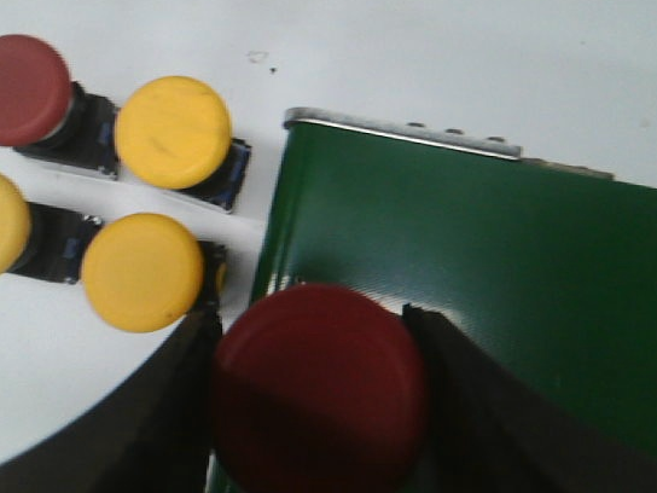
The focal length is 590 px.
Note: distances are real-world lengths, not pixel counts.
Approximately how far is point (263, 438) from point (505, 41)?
0.237 metres

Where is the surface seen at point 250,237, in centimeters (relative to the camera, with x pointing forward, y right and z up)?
(26.5, -3.5, 0.4)

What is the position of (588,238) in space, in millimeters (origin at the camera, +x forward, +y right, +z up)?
(201, 86, 3)

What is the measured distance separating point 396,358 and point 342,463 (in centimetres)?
1.9

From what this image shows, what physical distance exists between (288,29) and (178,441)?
0.225m

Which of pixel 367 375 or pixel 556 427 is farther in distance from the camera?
pixel 367 375

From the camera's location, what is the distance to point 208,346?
11.4 cm

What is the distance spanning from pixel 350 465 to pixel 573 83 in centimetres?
23.6

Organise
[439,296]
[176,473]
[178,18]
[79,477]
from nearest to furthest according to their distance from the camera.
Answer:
[79,477] → [176,473] → [439,296] → [178,18]

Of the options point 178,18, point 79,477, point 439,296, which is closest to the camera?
point 79,477

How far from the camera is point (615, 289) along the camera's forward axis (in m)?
0.200

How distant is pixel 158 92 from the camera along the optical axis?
0.632 feet

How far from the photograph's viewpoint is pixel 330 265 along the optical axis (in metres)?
0.197

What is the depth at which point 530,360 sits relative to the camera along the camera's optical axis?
0.197 meters

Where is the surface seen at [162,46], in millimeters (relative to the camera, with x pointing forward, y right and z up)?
(271, -78, 93)

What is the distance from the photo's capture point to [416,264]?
0.651ft

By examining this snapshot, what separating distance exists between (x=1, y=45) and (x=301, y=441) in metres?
0.171

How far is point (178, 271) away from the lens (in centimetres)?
18.8

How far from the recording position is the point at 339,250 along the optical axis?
0.198 m

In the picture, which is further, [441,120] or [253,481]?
[441,120]

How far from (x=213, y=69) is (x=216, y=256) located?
9.8cm

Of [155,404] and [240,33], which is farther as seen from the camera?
[240,33]

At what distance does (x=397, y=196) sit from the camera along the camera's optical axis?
7.86 inches
